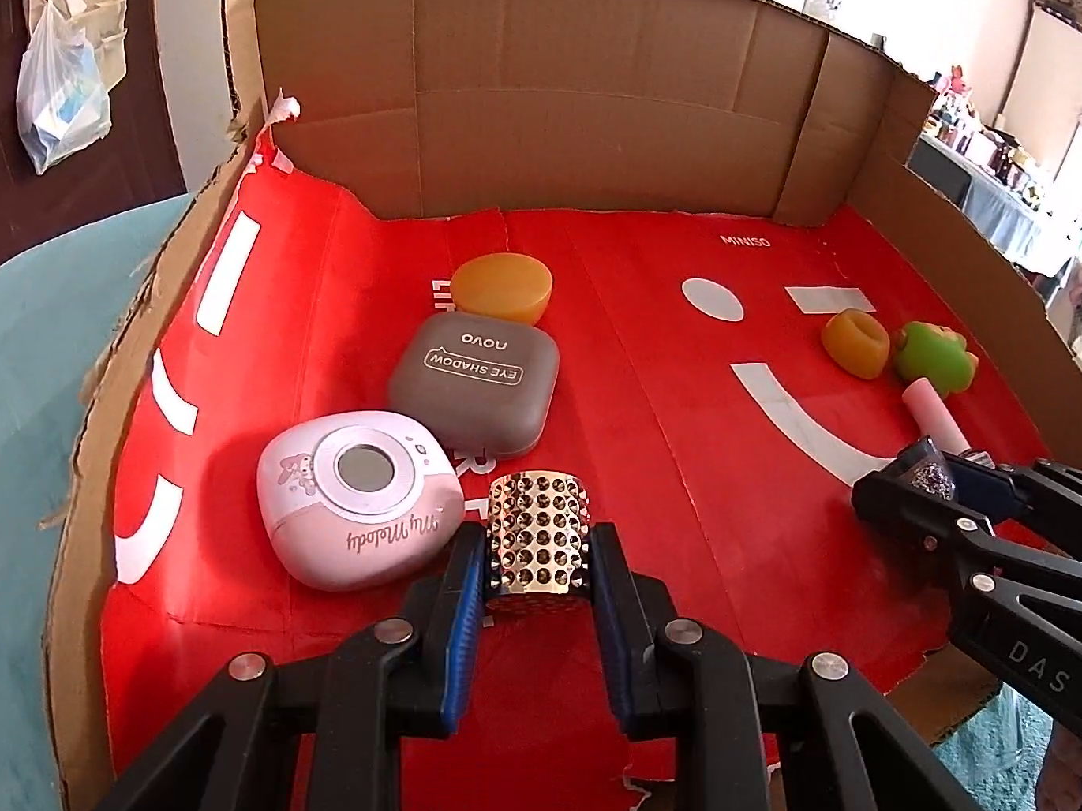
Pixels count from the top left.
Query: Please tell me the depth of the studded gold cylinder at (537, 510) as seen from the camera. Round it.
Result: 11 cm, roughly.
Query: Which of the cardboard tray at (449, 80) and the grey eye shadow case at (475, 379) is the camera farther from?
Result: The cardboard tray is the farther one.
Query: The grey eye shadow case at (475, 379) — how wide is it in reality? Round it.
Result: It's about 5 cm across.
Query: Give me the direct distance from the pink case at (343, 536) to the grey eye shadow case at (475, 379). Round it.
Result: Estimated: 6 cm.
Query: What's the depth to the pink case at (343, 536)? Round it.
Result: 10 cm, roughly.
